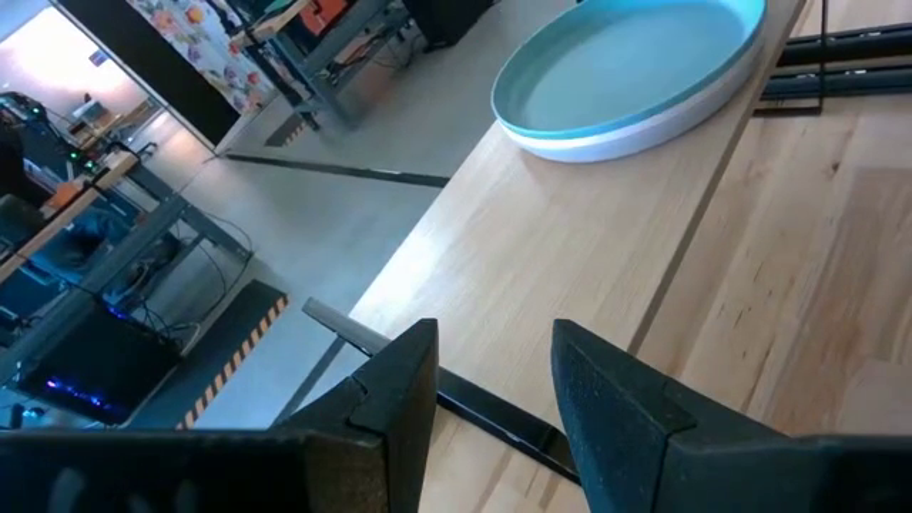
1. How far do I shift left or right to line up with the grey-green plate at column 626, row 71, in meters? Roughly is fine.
right by 0.12 meters
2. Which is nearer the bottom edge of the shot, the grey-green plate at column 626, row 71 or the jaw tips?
the jaw tips
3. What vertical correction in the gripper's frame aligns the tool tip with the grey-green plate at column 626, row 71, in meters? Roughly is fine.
up by 0.07 meters
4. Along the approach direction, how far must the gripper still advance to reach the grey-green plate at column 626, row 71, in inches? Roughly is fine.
11 inches
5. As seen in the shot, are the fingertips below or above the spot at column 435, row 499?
above
